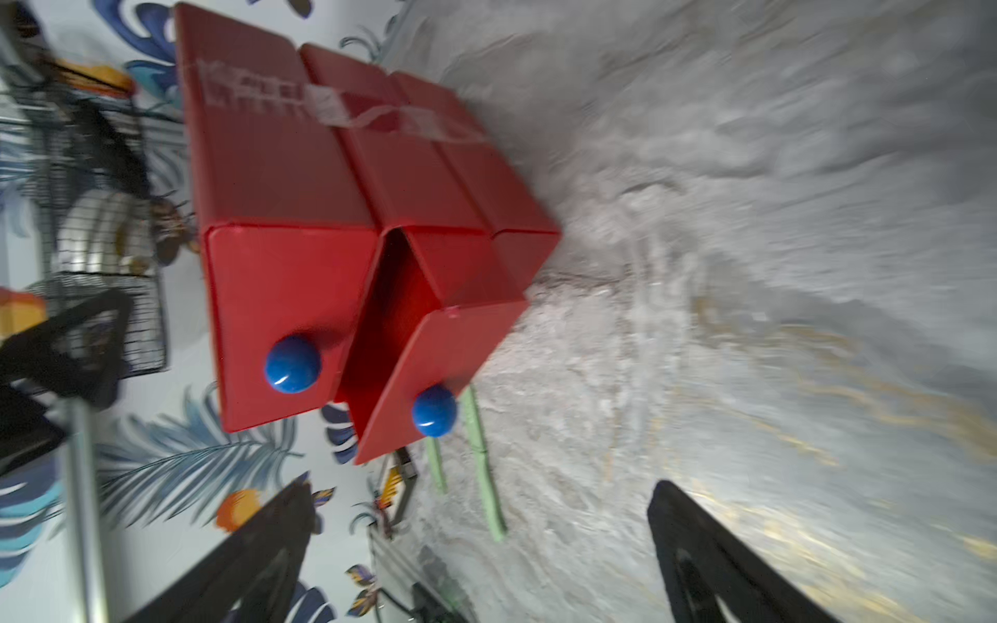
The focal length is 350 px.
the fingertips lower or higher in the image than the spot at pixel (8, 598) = higher
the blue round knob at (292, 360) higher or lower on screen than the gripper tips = higher
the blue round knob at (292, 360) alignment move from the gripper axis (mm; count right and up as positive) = -106, -23
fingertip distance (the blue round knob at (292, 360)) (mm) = 145
